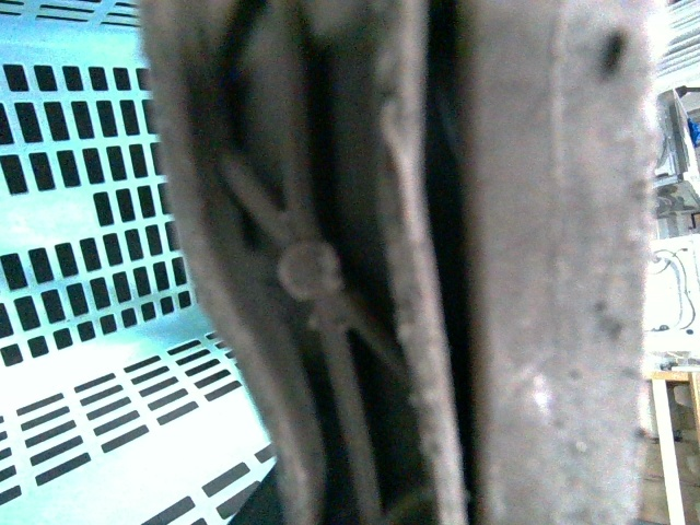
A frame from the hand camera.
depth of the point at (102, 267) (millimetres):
268
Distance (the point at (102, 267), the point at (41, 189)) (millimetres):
55
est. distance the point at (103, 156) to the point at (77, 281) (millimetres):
76
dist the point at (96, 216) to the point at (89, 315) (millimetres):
61
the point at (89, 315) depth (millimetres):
266
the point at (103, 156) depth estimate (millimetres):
256
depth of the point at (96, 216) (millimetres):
260
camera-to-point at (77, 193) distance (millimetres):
250
